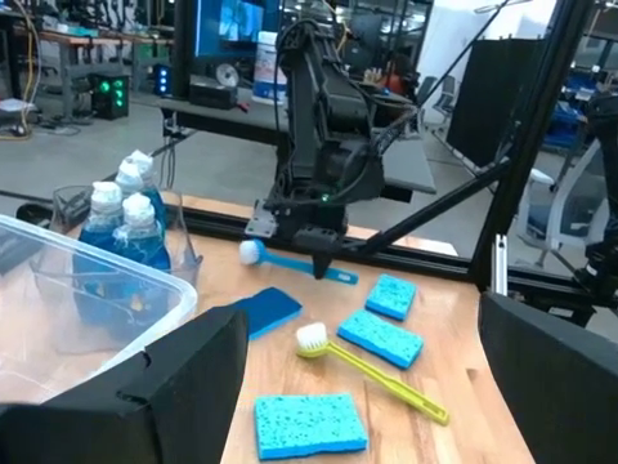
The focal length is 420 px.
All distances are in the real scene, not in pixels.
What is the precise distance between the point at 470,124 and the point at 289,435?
18.695 ft

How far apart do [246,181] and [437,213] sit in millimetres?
2934

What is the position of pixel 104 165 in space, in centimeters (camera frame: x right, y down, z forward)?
(-163.2, -53.0, 337.6)

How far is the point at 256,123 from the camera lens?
3.567 feet

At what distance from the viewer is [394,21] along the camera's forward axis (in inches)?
171.33

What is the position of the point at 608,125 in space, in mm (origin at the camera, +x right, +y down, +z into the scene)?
(528, -187, 715)

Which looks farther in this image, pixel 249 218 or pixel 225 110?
pixel 225 110

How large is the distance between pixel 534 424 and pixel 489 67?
5.86 meters

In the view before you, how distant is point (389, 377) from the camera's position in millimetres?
475

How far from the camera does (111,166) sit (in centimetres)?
336.8

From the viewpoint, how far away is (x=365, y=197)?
55.0 centimetres

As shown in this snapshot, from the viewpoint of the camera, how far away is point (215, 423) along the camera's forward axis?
83 mm

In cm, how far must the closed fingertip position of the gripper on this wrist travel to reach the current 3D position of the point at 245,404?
36.3

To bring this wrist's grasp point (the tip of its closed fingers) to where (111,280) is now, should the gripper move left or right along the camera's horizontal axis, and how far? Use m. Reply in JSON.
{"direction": "left", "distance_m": 0.189}

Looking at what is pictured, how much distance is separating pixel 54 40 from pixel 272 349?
4691mm

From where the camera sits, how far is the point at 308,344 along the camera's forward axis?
0.49 m

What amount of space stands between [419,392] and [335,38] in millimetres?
542

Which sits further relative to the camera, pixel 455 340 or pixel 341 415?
pixel 455 340

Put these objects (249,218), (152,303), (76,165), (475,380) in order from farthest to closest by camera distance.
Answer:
(76,165), (249,218), (475,380), (152,303)

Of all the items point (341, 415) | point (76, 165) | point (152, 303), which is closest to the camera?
point (152, 303)

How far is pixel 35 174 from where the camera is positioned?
2.99m

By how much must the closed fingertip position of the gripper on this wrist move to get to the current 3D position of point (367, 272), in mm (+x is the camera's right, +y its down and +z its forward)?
(90, 51, 621)

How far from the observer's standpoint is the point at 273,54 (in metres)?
1.29

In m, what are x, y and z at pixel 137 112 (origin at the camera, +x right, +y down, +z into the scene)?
(-2.104, -1.460, 5.168)

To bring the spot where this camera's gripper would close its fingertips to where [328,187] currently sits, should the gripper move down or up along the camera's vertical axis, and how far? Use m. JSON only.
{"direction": "up", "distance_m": 0.082}

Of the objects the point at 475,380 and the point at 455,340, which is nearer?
the point at 475,380

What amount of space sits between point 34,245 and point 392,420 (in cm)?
39.4
